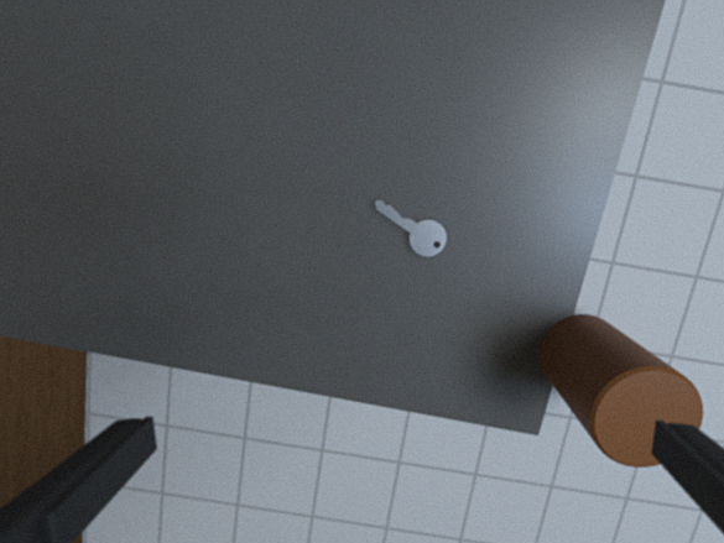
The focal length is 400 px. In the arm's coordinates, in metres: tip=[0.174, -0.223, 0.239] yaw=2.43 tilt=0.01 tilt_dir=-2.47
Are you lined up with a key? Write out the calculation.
Key: at (417, 230)
Going straight down, the gripper lands at: (401, 273)
Error right in the image: about 0.010 m
Error up in the image: about 0.026 m
Image right, in the arm's axes = (cos(yaw), sin(yaw)) = (cos(2.43), sin(2.43)) = (-0.757, 0.653)
Image up, in the arm's axes = (-sin(yaw), cos(yaw)) = (-0.653, -0.757)
Move = error right * image right + error up * image up = 0.010 * (-0.757, 0.653) + 0.026 * (-0.653, -0.757) = (-0.025, -0.013) m
New position = tip + move = (0.174, -0.223) + (-0.025, -0.013) = (0.149, -0.236) m
Length of the move = sqrt((-0.025)^2 + (-0.013)^2) = 0.028 m
Lined up (within 0.02 m)? 0.028 >= 0.02, so no
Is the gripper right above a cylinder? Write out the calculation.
Cylinder: at (615, 387)
Going straight down, the gripper lands at: (401, 273)
Error right in the image: about 0.090 m
Error up in the image: about -0.033 m
Image right, in the arm's axes = (cos(yaw), sin(yaw)) = (cos(2.43), sin(2.43)) = (-0.757, 0.653)
Image up, in the arm's axes = (-sin(yaw), cos(yaw)) = (-0.653, -0.757)
Move = error right * image right + error up * image up = 0.090 * (-0.757, 0.653) + (-0.033) * (-0.653, -0.757) = (-0.047, 0.084) m
New position = tip + move = (0.174, -0.223) + (-0.047, 0.084) = (0.127, -0.139) m
Length of the move = sqrt((-0.047)^2 + 0.084^2) = 0.096 m
Lined up (within 0.02 m)? 0.096 >= 0.02, so no
